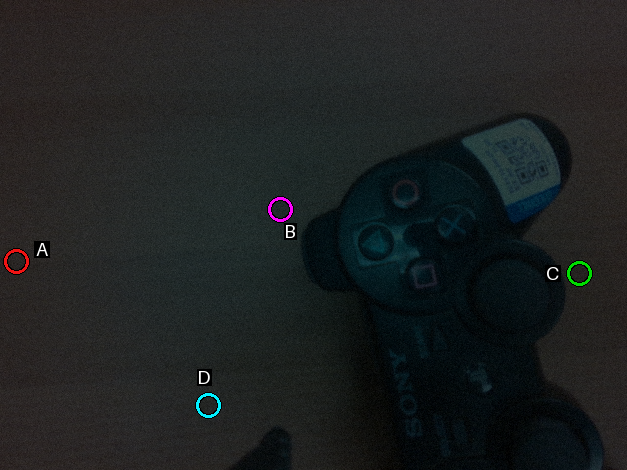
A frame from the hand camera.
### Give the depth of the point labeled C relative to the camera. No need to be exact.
20 centimetres

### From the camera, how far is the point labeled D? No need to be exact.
19 centimetres

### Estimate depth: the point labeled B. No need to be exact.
20 centimetres

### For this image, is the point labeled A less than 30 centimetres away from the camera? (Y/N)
Y

